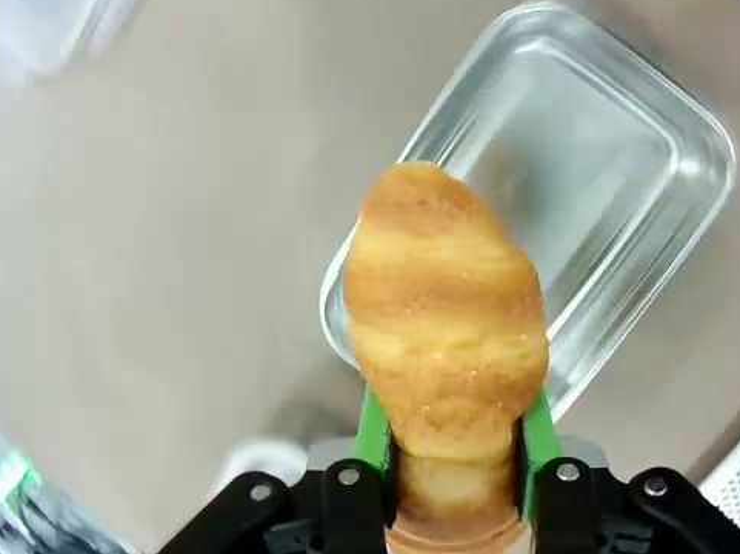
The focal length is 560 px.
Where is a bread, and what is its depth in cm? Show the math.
Position in the image: (442, 293)
Opposite edges: (360, 363), (544, 335)
Apparent span = sqrt((544 - 360)^2 + (363 - 335)^2) = 186 px
Actual span ≈ 4.1 cm
Distance = focal length * actual span / apparent span = 560 * 4.1 / 186 = 12.3 cm
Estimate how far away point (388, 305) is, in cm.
11.5
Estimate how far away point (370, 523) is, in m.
0.09
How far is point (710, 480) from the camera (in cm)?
31.9
